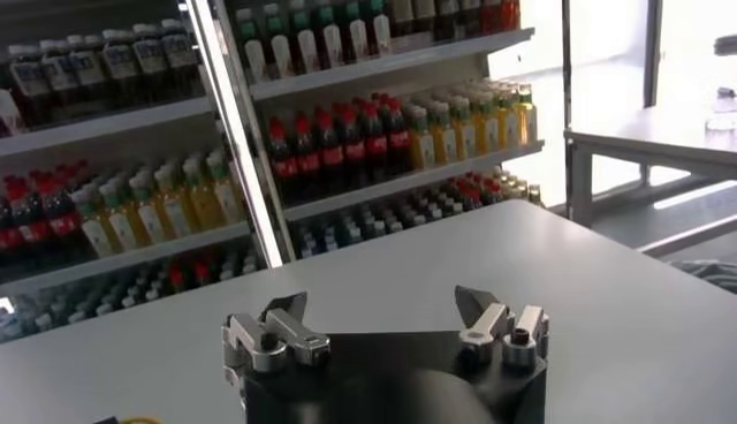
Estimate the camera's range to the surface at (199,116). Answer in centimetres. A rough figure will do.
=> Maybe 133 centimeters.
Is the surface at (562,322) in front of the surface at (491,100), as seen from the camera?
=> yep
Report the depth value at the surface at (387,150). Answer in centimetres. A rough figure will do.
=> Depth: 117 centimeters.
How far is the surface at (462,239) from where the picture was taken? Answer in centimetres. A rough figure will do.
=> That's 60 centimeters.
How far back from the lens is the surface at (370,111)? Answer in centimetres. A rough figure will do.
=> Maybe 115 centimeters.
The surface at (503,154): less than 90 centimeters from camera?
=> nope
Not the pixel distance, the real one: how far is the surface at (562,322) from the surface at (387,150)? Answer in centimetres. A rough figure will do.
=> Looks like 86 centimeters.
